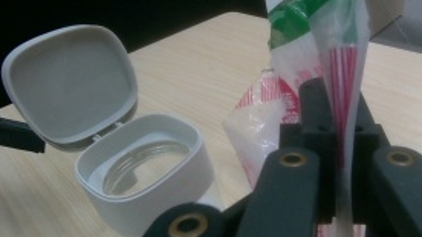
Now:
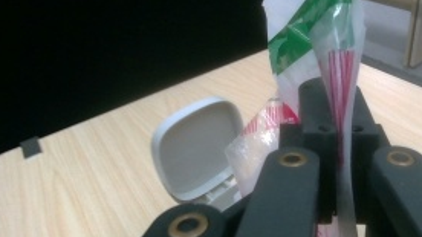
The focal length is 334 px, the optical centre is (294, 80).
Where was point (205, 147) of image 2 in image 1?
[83, 84]
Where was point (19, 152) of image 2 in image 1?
out of view
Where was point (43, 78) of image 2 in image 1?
out of view
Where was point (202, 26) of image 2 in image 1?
[131, 14]
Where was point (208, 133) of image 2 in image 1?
[84, 67]
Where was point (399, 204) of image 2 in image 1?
on the gripper
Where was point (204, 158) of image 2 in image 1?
[84, 97]
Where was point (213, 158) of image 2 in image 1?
[98, 98]
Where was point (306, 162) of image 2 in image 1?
on the gripper
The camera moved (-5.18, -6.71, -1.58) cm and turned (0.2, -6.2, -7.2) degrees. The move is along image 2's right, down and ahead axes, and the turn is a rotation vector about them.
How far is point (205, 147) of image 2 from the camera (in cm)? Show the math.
Match in image 1: (83, 84)
Lens distortion: small
Without the rotation = (83, 84) rotated by (-0.2, 6.2, 7.2) degrees = (131, 62)
Parallax in y = 62 − 147 = -85 px
Pixels from centre = 62 − 80 = -18 px
Depth = (focal length × move down − pixels from centre × move ahead) ÷ parallax = (334 × (-6.71) − (-18) × (-1.58)) ÷ (-85) = (-2241.14 − 28.44) ÷ (-85) = -2269.58 ÷ (-85) = 26.7 cm
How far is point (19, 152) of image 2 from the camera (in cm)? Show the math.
Match in image 1: out of view, so can't triangulate
Depth ≈ 47.8 cm
